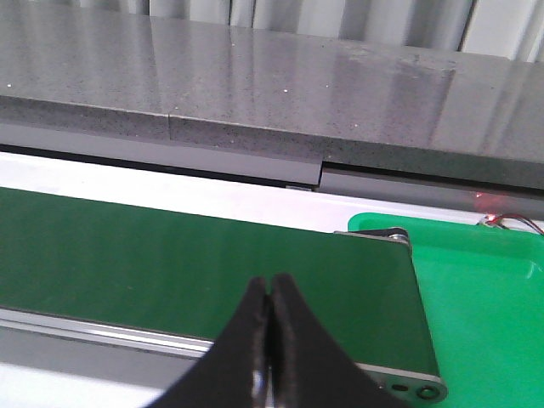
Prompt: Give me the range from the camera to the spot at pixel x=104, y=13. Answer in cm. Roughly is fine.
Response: 106 centimetres

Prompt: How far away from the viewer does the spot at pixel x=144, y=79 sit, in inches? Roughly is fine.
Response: 27 inches

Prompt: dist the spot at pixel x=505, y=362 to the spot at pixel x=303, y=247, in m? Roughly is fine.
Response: 0.22 metres

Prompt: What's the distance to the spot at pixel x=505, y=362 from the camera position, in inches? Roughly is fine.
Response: 16 inches

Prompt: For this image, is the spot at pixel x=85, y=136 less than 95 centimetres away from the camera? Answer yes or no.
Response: yes

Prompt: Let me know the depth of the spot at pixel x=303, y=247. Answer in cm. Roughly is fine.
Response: 41 centimetres

